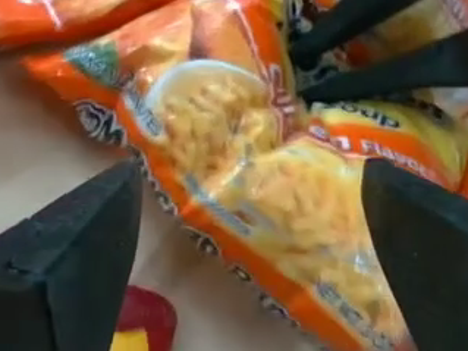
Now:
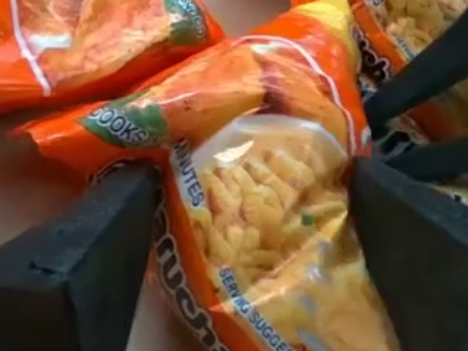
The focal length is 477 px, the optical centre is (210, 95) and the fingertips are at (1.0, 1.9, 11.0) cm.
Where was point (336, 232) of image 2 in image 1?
[259, 135]
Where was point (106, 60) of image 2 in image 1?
[100, 5]
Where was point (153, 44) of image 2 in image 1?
out of view
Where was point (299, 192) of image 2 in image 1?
[230, 113]
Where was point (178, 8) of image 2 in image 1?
out of view
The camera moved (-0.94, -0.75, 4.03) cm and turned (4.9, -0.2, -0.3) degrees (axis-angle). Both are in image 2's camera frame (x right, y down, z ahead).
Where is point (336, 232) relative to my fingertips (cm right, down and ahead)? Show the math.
Same point in image 1: (259, 135)
Lens distortion: small
With the camera's turn undone = (259, 135) rotated by (-4.9, 0.2, 0.3) degrees = (261, 177)
Shift in x = 261 - 336 = -75 px
Pixels from centre = 261 - 210 = 51 px
Depth = (focal length * move right - pixels from centre * move ahead) / shift = (477 * (-0.94) - 51 * 4.03) / (-75) = (-448.38 - 205.53) / (-75) = -653.91 / (-75) = 8.7 cm
Right of the camera = (x - centre x) * depth / focal length = (336 - 210) * 8.7 / 477 = 2.3 cm
Down from the camera = (y - centre y) * depth / focal length = (232 - 95) * 8.7 / 477 = 2.5 cm
Offset = (right, down, depth) - fingertips = (2.3, 2.5, 8.7) - (1.0, 1.9, 11.0) = (1.3, 0.6, -2.3) cm
Between the fingers? yes
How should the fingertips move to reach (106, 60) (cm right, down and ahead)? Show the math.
Same point in image 1: (100, 5)
Lens distortion: small
With the camera's turn undone = (100, 5) rotated by (-4.9, 0.2, 0.3) degrees = (103, 46)
Shift in y = 46 - 60 = -14 px
Pixels from centre = 46 - 95 = -49 px
Depth = (focal length * move down - pixels from centre * move ahead) / shift = (477 * (-0.75) - (-49) * 4.03) / (-14) = (-357.75 - (-197.47)) / (-14) = -160.28 / (-14) = 11.4 cm
Right of the camera = (x - centre x) * depth / focal length = (106 - 210) * 11.4 / 477 = -2.5 cm
Down from the camera = (y - centre y) * depth / focal length = (60 - 95) * 11.4 / 477 = -0.8 cm
Offset = (right, down, depth) - fingertips = (-2.5, -0.8, 11.4) - (1.0, 1.9, 11.0) = (-3.5, -2.7, 0.4) cm
Between the fingers? no
